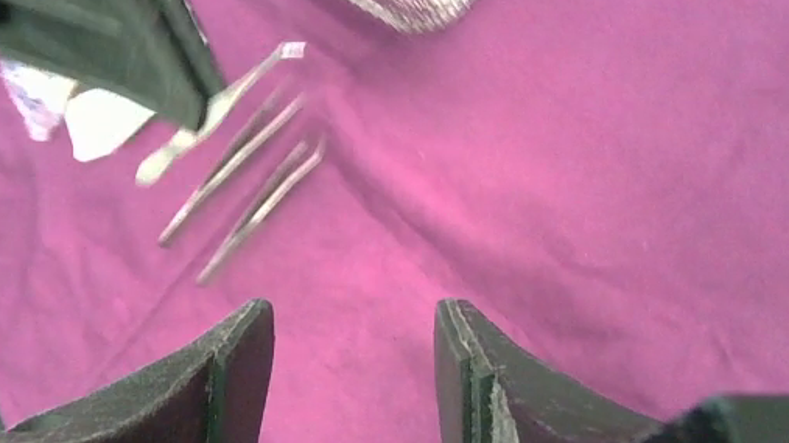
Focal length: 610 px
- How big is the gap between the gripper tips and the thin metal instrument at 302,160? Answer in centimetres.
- 21.5 centimetres
